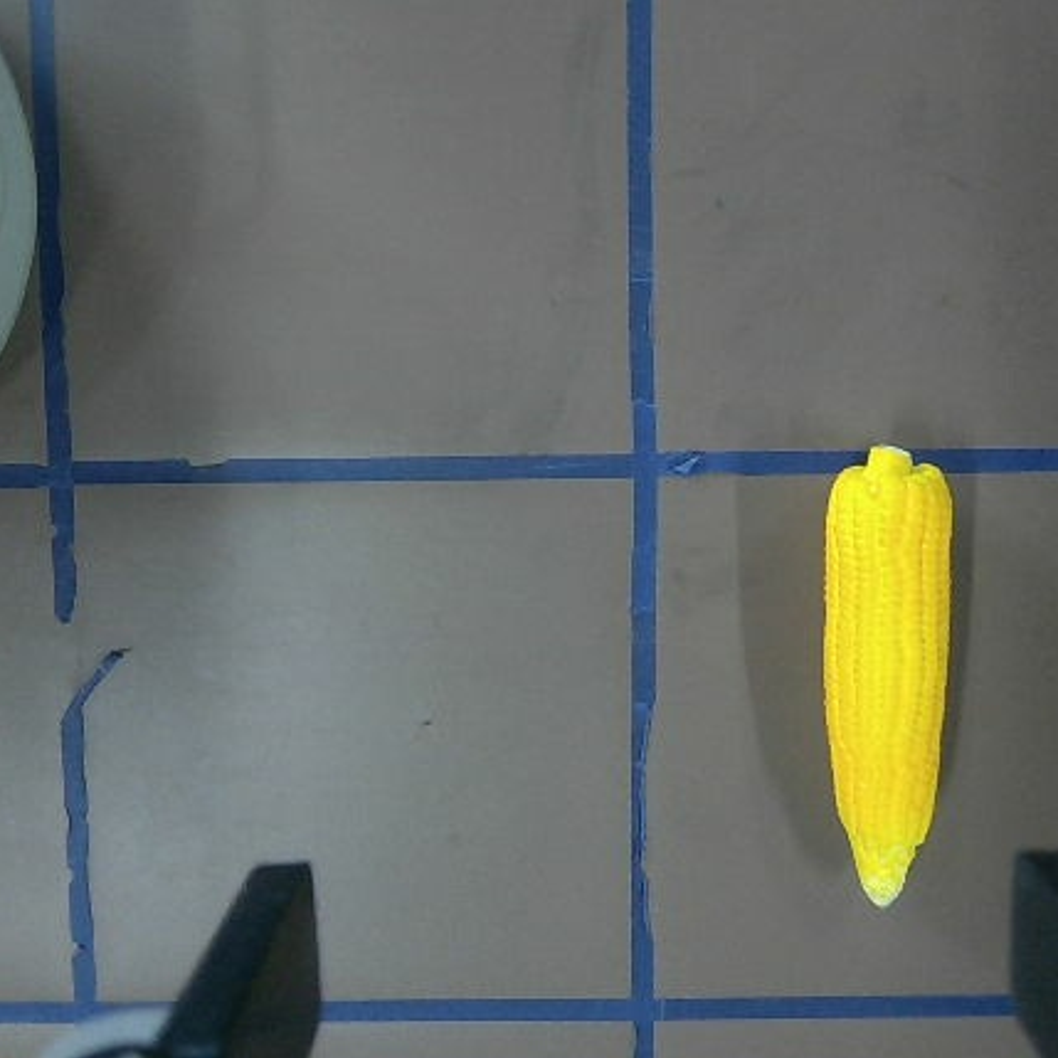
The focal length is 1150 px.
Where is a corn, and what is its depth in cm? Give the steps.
Position in the image: (889, 519)
Edge pixels: (881, 906), (890, 447)
Span in pixels = sqrt((890 - 881)^2 + (906 - 447)^2) = 459 px
Real span: about 18.7 cm
Depth = focal length * real span / span in pixels = 1150 * 18.7 / 459 = 46.9 cm
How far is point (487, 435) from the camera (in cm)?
47.6
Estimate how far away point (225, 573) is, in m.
0.482
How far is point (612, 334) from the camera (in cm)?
47.1
